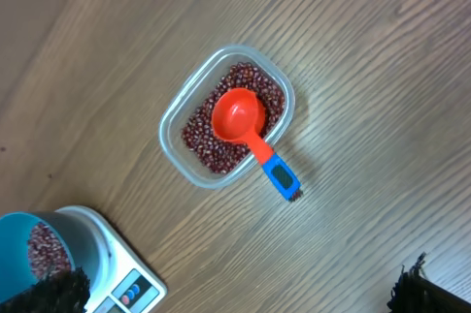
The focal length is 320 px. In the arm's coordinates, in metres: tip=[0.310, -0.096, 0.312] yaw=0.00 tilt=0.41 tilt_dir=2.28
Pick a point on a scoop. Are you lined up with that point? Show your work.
Scoop: at (238, 115)
Going straight down, the gripper lands at: (313, 172)
Gap right in the picture: about -0.085 m
Gap up in the picture: about 0.069 m
Picture right, in the arm's axes = (cos(yaw), sin(yaw)) = (cos(0.00), sin(0.00)) = (1.000, 0.000)
Picture up, in the arm's axes = (-sin(yaw), cos(yaw)) = (0.000, 1.000)
Move = gap right * picture right + gap up * picture up = -0.085 * (1.000, 0.000) + 0.069 * (0.000, 1.000) = (-0.085, 0.069) m
Goal = tip + move = (0.310, -0.096) + (-0.085, 0.069) = (0.225, -0.027) m
Distance to move = sqrt((-0.085)^2 + 0.069^2) = 0.109 m
Lined up (within 0.02 m)? 0.109 >= 0.02, so no
